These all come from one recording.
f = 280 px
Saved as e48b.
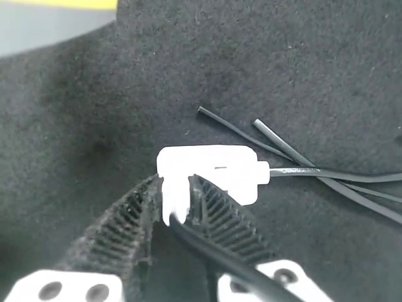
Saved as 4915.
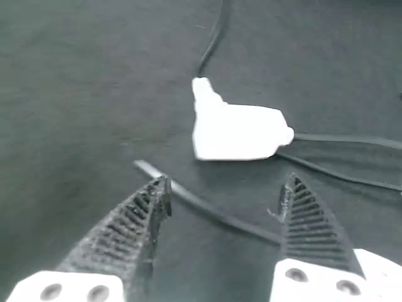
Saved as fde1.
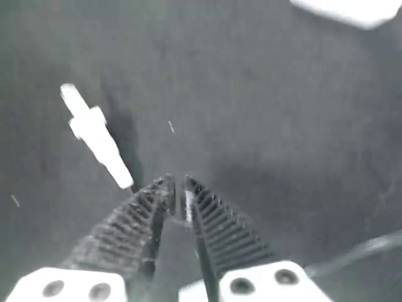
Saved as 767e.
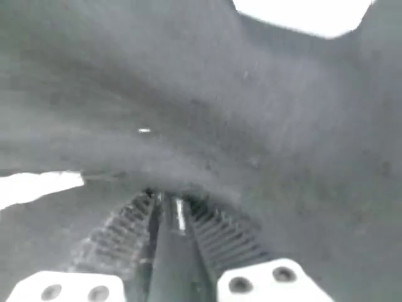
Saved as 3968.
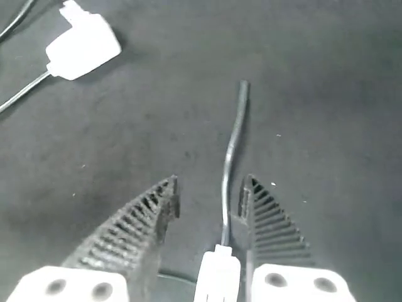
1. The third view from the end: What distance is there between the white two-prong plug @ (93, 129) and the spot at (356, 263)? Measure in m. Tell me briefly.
Looks like 0.164 metres.
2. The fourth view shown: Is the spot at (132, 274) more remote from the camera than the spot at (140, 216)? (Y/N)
N
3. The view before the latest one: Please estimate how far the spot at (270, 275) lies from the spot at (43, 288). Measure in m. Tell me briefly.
Close to 0.056 metres.
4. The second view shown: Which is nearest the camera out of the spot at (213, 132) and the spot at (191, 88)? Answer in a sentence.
It's the spot at (213, 132).
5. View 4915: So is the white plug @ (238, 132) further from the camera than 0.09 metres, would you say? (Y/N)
Y
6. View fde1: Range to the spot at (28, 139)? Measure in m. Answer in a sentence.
Its depth is about 0.155 metres.
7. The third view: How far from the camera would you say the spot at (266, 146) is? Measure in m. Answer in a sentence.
The spot at (266, 146) sits about 0.156 metres away.
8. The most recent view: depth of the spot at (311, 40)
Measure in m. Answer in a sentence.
It's about 0.213 metres away.
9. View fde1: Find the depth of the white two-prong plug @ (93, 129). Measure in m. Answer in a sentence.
The depth is 0.151 metres.
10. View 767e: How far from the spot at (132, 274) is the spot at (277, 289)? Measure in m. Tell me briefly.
Best guess: 0.038 metres.
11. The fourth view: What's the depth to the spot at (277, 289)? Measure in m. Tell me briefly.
Depth: 0.070 metres.
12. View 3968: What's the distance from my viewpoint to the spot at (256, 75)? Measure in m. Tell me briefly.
Maybe 0.220 metres.
